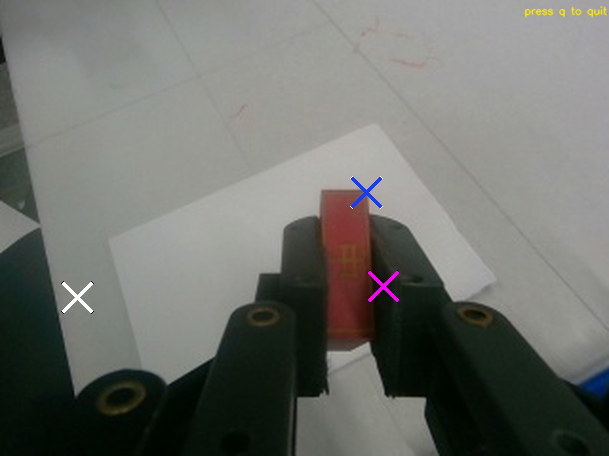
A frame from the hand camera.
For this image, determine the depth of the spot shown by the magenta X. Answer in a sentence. The camera is separated from the spot shown by the magenta X by 8.2 cm.
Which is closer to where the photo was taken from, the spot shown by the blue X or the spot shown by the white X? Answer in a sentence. Between the spot shown by the blue X and the spot shown by the white X, the one that comes first in depth is the spot shown by the blue X.
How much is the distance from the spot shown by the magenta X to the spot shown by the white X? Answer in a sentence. From the spot shown by the magenta X to the spot shown by the white X it is 15.9 cm.
